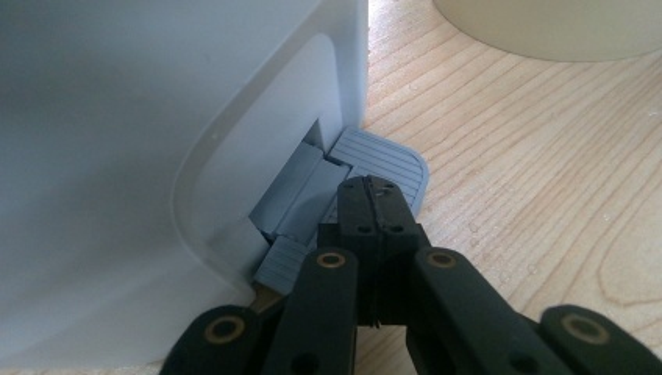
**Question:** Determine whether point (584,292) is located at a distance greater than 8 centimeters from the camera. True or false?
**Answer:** True.

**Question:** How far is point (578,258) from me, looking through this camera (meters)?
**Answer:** Maybe 0.111 meters.

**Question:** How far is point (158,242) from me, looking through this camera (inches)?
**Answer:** Roughly 2.4 inches.

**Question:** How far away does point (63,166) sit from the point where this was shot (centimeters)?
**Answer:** 4.2 centimeters or so.

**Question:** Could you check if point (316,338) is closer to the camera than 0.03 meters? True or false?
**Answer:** False.

